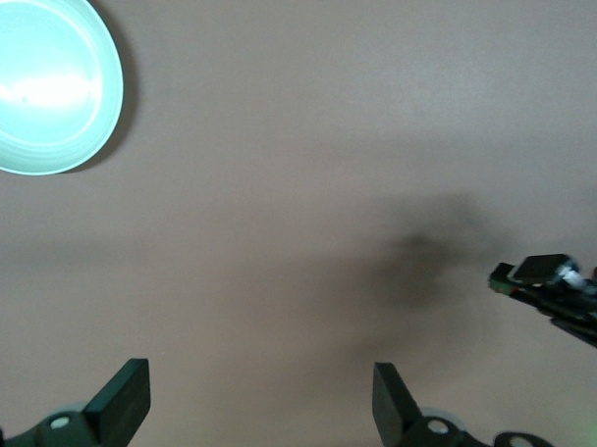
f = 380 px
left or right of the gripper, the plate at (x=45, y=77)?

Left

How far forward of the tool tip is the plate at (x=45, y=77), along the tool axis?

Roughly 0.248 meters

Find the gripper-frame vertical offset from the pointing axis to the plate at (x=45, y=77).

0.210 meters up

